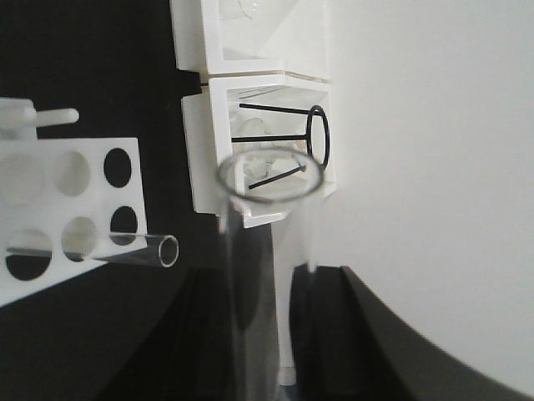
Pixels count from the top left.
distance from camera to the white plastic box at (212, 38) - 40.5 cm.
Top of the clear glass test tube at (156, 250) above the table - 11.5 cm.
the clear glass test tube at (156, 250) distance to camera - 21.9 cm.
